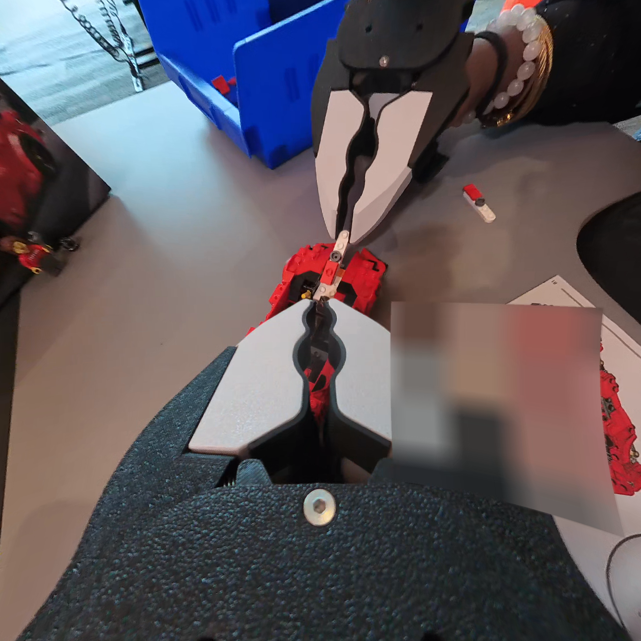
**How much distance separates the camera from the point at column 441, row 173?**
Approximately 9.9 in.

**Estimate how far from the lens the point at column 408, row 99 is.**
Approximately 6.2 in.

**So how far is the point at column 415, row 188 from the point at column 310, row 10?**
Approximately 5.8 in.

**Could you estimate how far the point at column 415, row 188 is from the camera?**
Approximately 9.7 in.

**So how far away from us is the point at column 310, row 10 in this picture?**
Approximately 7.5 in.

